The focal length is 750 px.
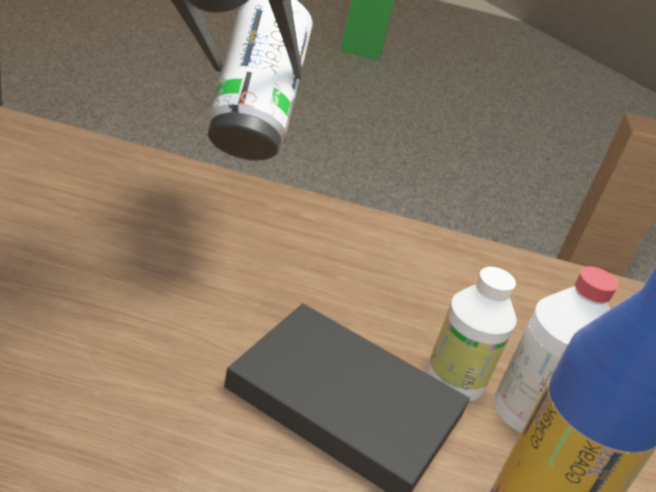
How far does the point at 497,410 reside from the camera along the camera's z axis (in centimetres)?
68.5

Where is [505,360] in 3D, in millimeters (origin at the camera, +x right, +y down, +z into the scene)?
(175, 113, 745)

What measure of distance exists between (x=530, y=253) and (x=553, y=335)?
1.048ft

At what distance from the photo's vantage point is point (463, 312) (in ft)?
2.120

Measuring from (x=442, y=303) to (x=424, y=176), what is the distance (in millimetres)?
1932

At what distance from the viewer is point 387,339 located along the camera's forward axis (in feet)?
2.410

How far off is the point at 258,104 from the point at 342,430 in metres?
0.279

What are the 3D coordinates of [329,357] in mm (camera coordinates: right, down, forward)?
(1, 99, 660)

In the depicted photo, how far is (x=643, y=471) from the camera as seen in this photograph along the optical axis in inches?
26.09

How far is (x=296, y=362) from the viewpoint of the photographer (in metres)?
0.646

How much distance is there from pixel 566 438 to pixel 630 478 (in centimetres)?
5.1

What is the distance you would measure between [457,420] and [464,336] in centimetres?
7.2

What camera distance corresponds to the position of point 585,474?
47.9cm

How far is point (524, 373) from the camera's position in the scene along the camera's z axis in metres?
0.646

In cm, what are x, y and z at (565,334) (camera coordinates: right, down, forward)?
(19.1, 7.1, 60.9)

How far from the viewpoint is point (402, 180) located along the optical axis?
8.655 feet

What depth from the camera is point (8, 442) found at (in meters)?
0.549
